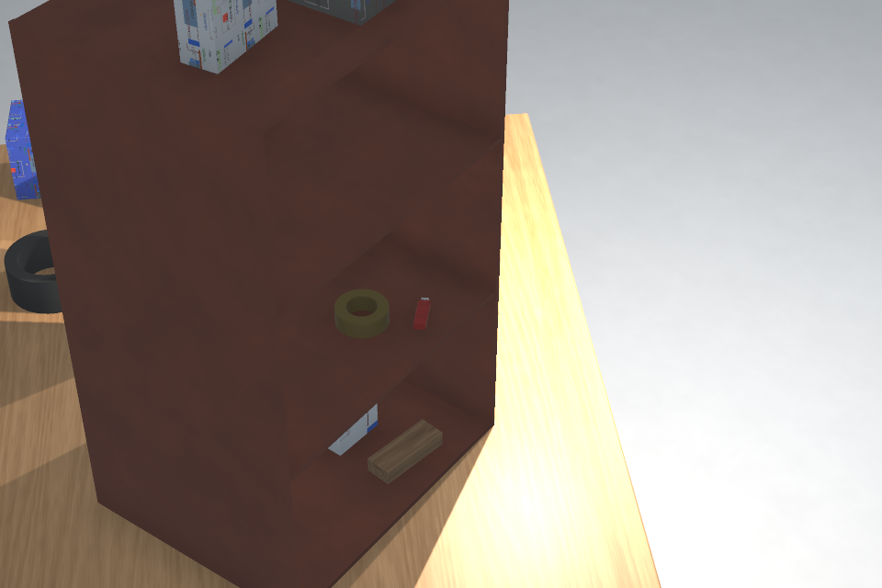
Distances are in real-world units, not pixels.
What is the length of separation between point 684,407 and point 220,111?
1.658m

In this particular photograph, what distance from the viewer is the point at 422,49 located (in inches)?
61.90

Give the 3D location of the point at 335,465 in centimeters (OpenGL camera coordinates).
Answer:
(-11.4, -18.5, -176.4)

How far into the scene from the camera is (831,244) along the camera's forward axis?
3124mm

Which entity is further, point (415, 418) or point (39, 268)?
point (39, 268)

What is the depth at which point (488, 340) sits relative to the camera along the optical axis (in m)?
1.742

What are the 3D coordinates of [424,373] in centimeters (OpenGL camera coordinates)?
(-1.8, -8.9, -183.8)

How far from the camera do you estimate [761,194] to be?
3250mm

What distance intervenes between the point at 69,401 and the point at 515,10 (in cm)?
219.3

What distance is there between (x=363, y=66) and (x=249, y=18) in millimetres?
330

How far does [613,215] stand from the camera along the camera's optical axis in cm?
319.3

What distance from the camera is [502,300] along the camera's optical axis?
199.0 cm

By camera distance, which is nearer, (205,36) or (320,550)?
(205,36)

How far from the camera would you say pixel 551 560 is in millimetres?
1668

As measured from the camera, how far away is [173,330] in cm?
145.9

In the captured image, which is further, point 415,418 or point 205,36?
point 415,418

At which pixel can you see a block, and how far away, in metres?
(404, 451), 1.754 metres

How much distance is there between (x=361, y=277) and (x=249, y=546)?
0.309m
